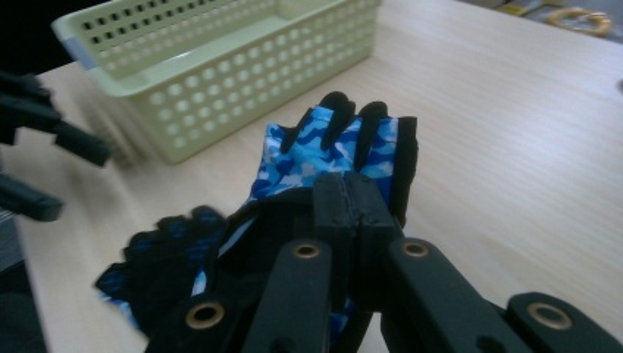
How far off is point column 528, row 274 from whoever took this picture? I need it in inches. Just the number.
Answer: 7.9
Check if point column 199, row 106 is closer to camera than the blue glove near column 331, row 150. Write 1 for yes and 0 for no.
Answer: 0
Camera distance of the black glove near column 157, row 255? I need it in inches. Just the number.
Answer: 8.7
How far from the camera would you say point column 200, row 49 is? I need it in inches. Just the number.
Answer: 17.2
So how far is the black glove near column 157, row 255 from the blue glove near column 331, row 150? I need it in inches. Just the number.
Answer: 6.2
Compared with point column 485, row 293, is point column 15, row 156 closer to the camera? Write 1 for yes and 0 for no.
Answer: 0
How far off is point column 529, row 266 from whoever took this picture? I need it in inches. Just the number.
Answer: 8.0
